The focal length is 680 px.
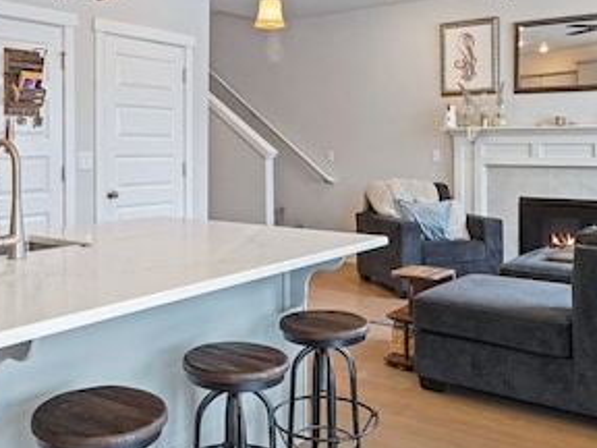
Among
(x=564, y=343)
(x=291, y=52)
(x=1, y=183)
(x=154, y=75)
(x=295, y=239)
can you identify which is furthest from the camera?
(x=291, y=52)

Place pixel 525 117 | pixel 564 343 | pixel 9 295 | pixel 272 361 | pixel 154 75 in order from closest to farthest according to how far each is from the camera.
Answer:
1. pixel 9 295
2. pixel 272 361
3. pixel 564 343
4. pixel 154 75
5. pixel 525 117

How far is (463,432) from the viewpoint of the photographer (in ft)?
10.5

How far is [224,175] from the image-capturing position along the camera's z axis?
671 centimetres

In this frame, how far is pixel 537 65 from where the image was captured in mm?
6495

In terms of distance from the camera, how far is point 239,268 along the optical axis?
2.03 m

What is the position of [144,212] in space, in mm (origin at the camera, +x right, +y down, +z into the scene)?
(-1168, -88, 5012)

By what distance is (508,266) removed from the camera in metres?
5.04

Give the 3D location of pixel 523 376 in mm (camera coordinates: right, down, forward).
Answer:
(1068, 730, 3419)

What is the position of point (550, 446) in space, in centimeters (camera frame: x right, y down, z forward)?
(108, 96, 310)

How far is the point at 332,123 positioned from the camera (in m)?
7.76

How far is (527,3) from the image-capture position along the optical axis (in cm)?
645

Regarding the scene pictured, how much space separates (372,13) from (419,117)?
4.07 ft

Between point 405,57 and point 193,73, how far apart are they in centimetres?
271

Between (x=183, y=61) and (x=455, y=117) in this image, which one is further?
(x=455, y=117)

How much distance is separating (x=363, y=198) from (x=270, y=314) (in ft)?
15.5

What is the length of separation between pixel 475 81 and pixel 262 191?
234 centimetres

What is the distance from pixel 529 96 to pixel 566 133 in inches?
20.6

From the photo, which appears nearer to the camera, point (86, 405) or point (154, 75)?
point (86, 405)

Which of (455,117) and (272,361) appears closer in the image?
(272,361)

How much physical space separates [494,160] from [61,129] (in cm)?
416

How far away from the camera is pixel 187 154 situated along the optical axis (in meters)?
5.38

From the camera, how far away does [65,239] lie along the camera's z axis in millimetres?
2556
